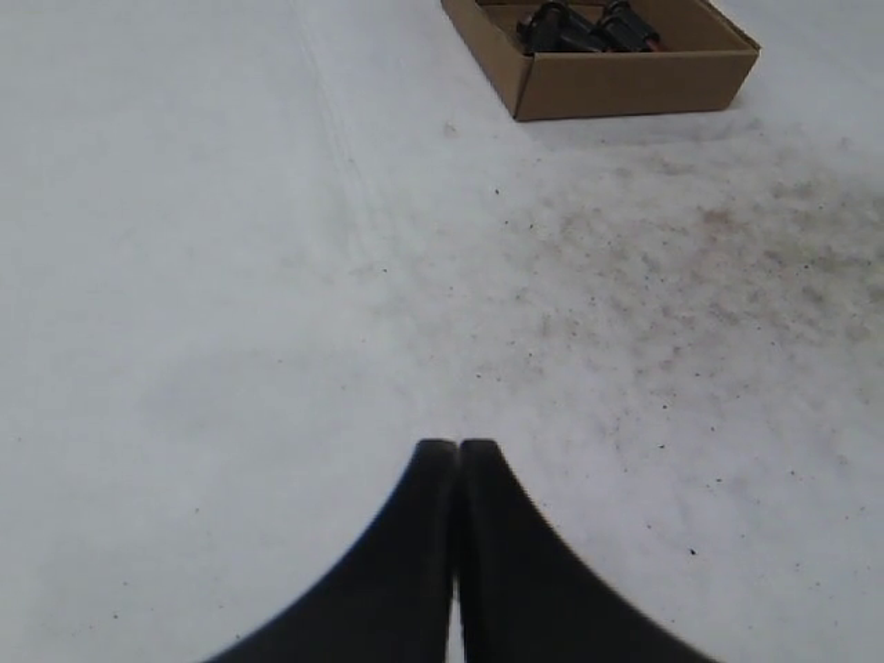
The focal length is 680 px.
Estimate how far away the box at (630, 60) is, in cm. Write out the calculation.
True span ≈ 16.8 cm
Opposite edges: (477, 60), (756, 60)
Apparent span = 756 - 477 = 279 px
Distance from the camera = focal length × true span / apparent span = 680 × 16.8 / 279 = 40.9 cm
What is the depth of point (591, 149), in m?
0.387
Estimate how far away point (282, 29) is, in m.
0.425
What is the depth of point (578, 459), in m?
0.244
